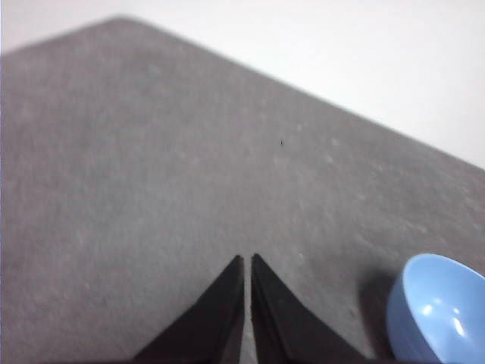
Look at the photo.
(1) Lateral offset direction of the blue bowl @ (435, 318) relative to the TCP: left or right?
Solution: Right
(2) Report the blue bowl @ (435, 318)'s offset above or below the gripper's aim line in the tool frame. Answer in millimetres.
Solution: Down 138mm
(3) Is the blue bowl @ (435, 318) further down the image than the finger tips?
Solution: Yes
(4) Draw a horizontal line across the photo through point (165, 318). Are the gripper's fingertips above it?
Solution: Yes
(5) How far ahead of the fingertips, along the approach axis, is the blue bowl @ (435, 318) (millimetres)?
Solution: 128mm
